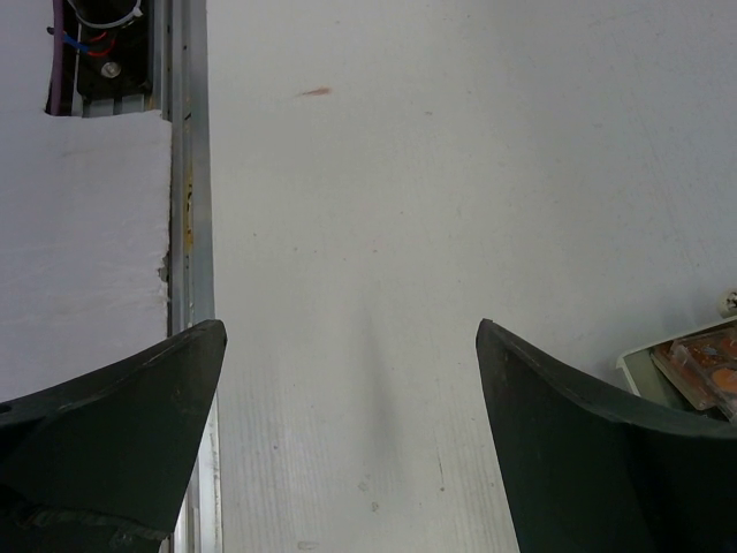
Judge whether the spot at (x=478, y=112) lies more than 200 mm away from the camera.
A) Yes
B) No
A)

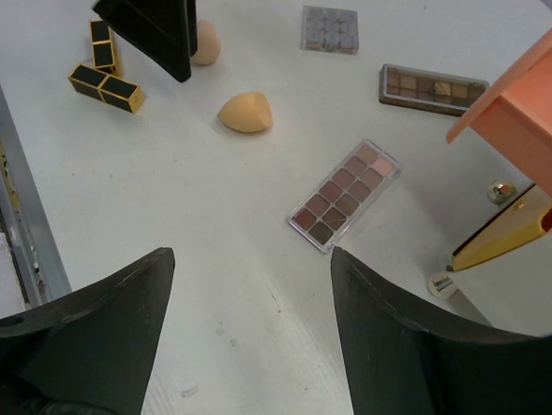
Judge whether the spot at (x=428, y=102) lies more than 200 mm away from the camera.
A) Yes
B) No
A)

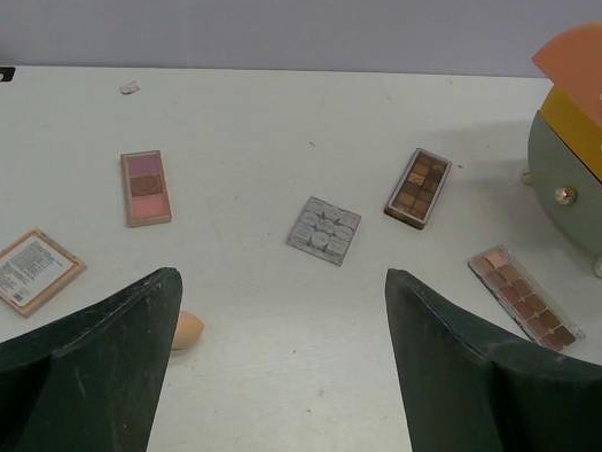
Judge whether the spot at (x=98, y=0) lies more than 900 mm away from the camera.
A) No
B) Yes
A)

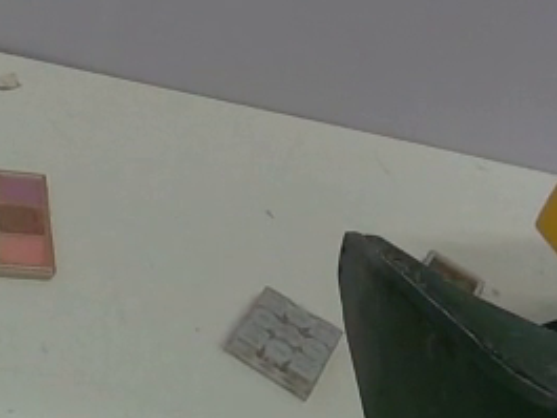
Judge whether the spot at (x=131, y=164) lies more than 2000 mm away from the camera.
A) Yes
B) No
B)

